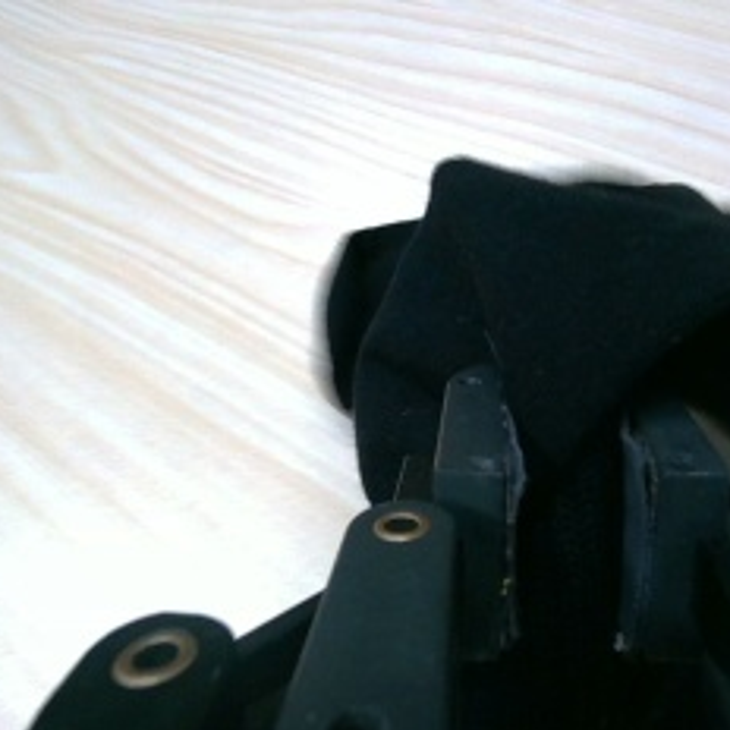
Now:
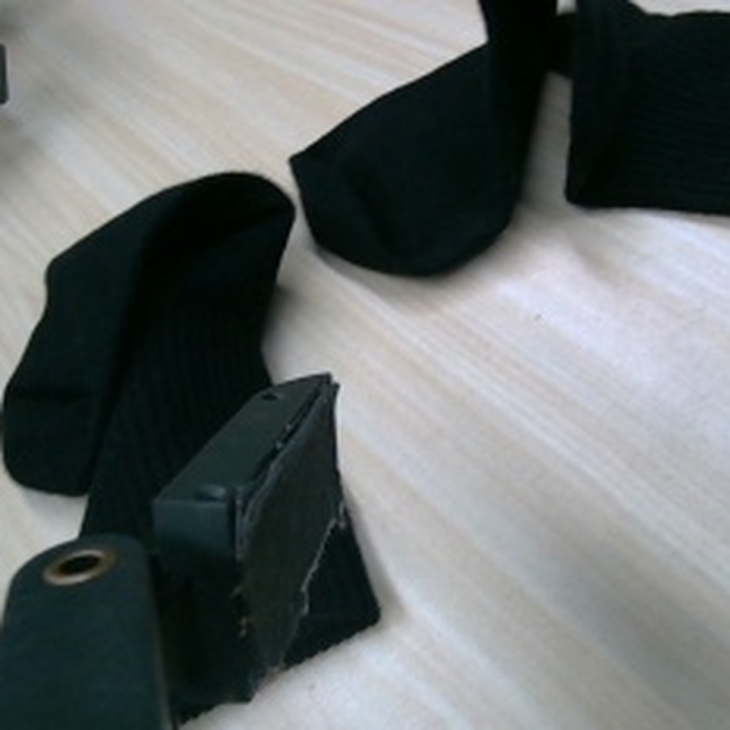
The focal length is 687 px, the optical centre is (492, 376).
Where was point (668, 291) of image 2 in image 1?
[294, 467]
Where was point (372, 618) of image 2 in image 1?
out of view
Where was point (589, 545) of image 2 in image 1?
hidden
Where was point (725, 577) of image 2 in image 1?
hidden
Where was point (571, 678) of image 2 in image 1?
out of view
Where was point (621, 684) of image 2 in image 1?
out of view
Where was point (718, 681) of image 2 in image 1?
out of view
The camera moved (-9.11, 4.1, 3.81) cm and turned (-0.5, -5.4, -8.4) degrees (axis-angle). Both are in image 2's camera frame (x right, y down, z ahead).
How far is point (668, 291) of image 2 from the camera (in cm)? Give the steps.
Match in image 1: (294, 467)
Lens distortion: small
With the camera's turn undone = (294, 467) rotated by (0.5, 5.4, 8.4) degrees = (352, 434)
Shift in x = 352 - 668 = -316 px
Pixels from centre = 352 - 492 = -140 px
Depth = (focal length * move right - pixels from centre * move ahead) / shift = (687 * (-9.11) - (-140) * 3.81) / (-316) = (-6258.57 - (-533.4)) / (-316) = -5725.17 / (-316) = 18.1 cm
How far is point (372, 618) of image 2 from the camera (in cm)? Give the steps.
Match in image 1: out of view, so can't triangulate
Depth ~ 15.6 cm
